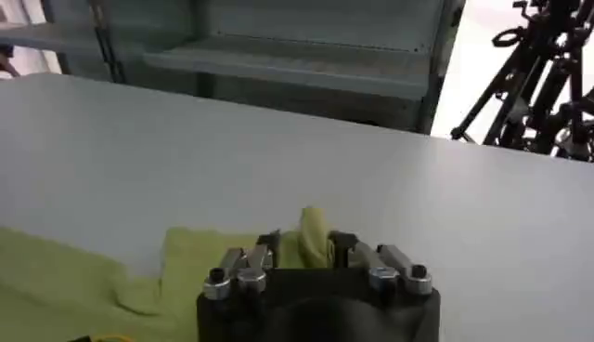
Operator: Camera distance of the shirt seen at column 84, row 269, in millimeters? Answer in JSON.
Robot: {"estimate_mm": 200}
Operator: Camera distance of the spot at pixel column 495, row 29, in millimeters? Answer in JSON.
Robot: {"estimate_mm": 979}
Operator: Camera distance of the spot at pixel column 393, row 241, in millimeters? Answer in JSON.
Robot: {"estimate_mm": 225}
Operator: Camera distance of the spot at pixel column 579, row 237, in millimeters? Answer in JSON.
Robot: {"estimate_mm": 231}
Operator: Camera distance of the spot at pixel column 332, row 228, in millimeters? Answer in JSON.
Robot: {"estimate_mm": 237}
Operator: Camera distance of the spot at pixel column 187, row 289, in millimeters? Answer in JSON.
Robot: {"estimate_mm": 189}
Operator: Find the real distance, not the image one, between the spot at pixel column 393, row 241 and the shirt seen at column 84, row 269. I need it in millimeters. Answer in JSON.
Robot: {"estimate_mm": 212}
